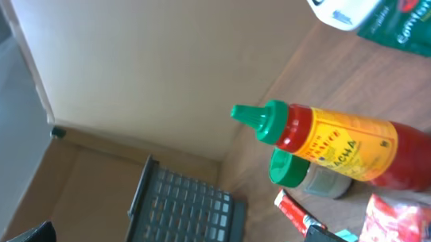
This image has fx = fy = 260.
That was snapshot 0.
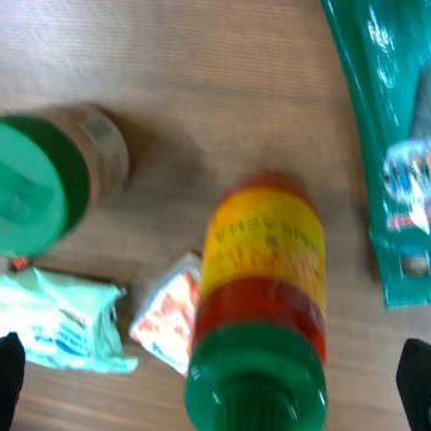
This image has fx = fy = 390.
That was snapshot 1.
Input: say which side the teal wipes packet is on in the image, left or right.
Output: left
